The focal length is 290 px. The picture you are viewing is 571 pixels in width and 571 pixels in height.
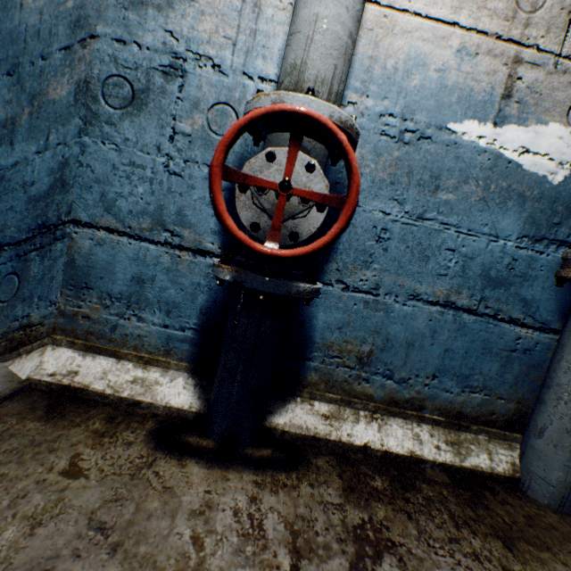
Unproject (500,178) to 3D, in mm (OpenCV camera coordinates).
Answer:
(810, -403, 1078)

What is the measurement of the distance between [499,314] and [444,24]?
3.56 feet

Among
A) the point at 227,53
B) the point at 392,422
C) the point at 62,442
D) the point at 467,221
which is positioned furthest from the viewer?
the point at 392,422

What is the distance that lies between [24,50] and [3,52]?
0.07 metres

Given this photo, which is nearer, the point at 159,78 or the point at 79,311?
the point at 159,78

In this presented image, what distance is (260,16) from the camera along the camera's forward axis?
3.24ft

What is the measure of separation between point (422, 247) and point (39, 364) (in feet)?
4.98

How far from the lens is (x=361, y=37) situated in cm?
100

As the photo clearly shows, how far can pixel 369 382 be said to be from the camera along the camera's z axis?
1176 millimetres

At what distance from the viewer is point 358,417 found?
3.79 ft

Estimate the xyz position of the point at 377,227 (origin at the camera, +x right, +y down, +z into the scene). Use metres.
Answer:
(0.35, -0.22, 1.09)

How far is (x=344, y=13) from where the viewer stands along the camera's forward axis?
2.71 ft

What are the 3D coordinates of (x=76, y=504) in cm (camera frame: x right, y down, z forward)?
(-50, 52, 68)

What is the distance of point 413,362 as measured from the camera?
1.17 metres

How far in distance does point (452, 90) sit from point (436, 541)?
146cm

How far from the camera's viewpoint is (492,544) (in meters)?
0.85

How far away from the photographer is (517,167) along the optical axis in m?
1.07

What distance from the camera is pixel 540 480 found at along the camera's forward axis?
1.09 m

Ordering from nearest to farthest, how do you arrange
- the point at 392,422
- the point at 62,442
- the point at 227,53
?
the point at 62,442 < the point at 227,53 < the point at 392,422

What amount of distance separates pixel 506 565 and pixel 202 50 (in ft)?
6.05

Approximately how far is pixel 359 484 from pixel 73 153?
1.54 meters

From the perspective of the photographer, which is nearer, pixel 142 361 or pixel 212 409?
pixel 212 409

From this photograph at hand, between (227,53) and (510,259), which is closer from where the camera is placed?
(227,53)
